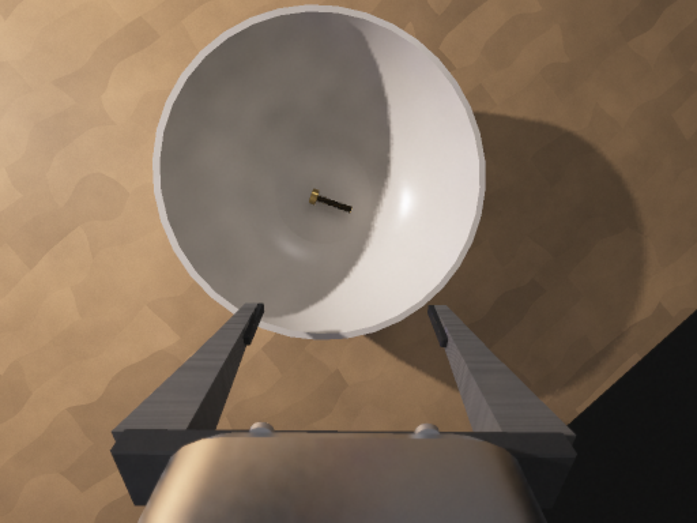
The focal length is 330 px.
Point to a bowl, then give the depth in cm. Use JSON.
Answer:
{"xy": [335, 139], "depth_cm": 20.4}

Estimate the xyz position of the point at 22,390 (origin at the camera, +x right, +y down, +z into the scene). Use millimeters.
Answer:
(-194, 76, 194)

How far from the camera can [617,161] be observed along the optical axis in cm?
23.0

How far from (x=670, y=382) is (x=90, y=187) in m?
1.355

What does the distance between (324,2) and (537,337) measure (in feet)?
0.858

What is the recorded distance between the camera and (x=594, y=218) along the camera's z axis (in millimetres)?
229

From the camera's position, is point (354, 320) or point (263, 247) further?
point (263, 247)

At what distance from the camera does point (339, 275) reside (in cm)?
19.9

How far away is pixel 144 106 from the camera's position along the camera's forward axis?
19.7 centimetres

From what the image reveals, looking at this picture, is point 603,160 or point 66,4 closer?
point 66,4

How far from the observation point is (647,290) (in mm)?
236

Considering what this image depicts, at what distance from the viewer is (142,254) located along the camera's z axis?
0.653 feet

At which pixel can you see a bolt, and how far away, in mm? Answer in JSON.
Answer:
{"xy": [327, 200], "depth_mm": 199}

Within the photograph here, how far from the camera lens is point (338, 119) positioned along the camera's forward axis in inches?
7.84

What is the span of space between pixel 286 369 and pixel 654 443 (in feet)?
4.083

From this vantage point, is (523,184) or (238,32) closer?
(238,32)

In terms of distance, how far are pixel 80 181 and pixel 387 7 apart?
8.57 inches

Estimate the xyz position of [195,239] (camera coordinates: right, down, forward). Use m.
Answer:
(-0.075, -0.011, 0.160)

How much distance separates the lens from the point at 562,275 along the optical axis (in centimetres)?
22.8
